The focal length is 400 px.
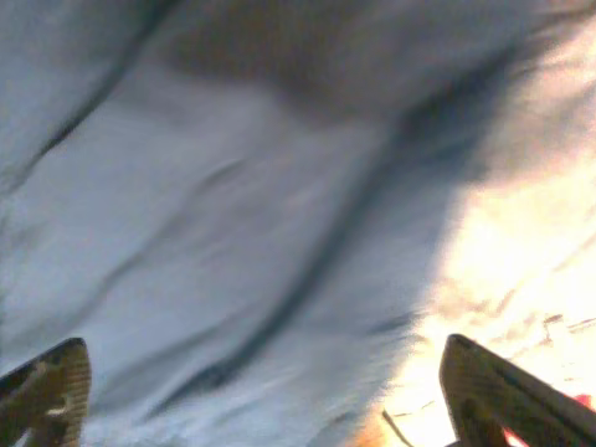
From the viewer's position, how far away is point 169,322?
0.245 m

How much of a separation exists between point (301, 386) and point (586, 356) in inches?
7.63

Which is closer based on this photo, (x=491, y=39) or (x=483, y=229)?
(x=491, y=39)

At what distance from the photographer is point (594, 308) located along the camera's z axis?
0.921ft

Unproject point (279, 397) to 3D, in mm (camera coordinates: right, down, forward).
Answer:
(-12, 115, 265)

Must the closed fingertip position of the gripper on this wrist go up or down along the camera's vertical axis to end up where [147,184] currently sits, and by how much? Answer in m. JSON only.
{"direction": "up", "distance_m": 0.057}

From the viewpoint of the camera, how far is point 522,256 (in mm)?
266

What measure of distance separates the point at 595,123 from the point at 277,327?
227 millimetres

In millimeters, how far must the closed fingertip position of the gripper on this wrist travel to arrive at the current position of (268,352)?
170

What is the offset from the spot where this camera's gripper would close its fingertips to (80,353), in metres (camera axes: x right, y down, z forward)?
(-0.041, -0.005, -0.006)

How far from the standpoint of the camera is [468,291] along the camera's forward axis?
0.267 metres

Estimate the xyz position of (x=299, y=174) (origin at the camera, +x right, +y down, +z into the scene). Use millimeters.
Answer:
(1, -29, 237)

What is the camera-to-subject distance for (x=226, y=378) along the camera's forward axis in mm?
258

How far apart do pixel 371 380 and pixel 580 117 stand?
0.674 feet

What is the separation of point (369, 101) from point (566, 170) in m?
0.131

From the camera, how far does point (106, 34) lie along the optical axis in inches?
8.13

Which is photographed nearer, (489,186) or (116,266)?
(116,266)

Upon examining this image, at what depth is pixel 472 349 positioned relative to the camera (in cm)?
8.9

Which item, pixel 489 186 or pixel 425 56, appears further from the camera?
pixel 489 186

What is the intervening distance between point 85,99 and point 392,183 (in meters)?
0.182

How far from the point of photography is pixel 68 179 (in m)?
0.219

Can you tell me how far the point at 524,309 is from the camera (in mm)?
274

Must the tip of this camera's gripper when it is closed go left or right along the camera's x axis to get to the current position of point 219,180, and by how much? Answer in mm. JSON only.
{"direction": "left", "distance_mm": 37}

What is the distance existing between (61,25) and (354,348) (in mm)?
255

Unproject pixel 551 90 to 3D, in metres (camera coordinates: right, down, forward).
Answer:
(0.147, -0.078, 0.247)
